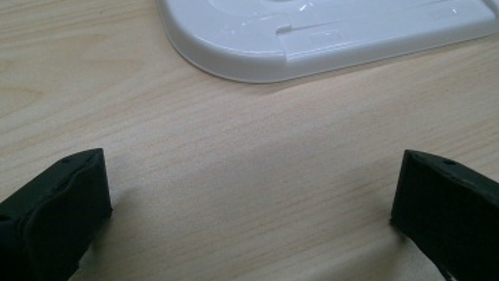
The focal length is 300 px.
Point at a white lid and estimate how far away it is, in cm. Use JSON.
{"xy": [257, 31], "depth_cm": 11.7}
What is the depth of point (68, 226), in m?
0.07
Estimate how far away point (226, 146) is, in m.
0.11
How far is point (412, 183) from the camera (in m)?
0.08
